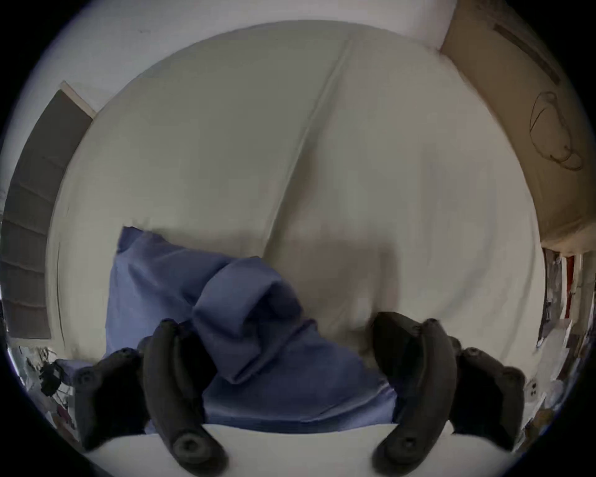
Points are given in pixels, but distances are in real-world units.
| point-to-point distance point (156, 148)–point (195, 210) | 90 millimeters |
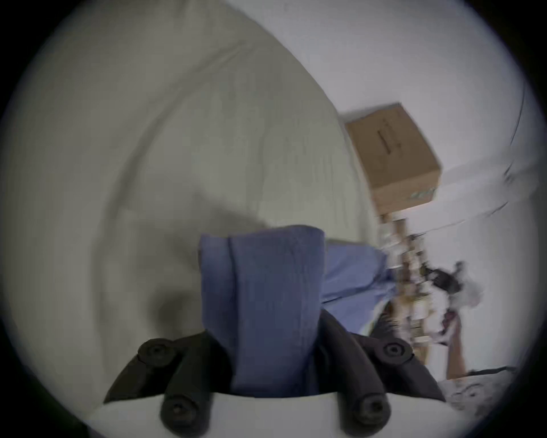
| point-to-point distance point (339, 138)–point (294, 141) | 488 millimeters |
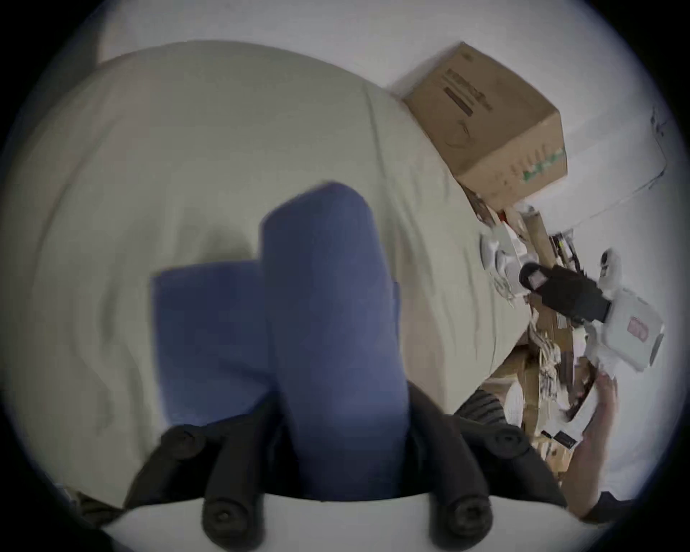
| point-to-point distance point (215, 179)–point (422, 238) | 297 millimeters |
